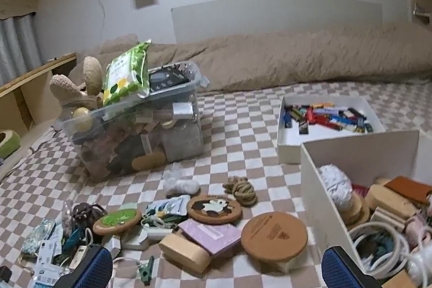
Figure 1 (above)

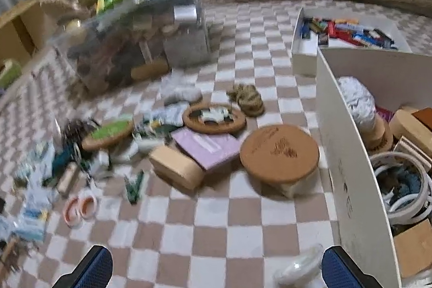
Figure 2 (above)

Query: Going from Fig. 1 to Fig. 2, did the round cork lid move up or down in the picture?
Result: Up
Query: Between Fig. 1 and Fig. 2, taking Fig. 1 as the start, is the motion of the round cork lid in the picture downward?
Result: No
